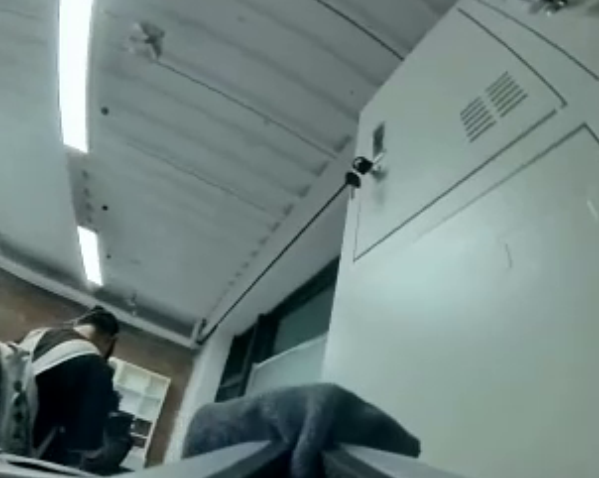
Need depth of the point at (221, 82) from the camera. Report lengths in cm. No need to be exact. It's roughly 175 cm from the lens.
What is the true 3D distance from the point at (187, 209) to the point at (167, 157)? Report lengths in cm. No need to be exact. About 55 cm apart.
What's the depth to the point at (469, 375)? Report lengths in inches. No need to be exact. The depth is 6 in.
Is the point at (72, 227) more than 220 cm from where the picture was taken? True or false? true
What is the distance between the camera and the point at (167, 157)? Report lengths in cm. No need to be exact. 224 cm from the camera.
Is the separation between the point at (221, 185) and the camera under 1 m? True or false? false
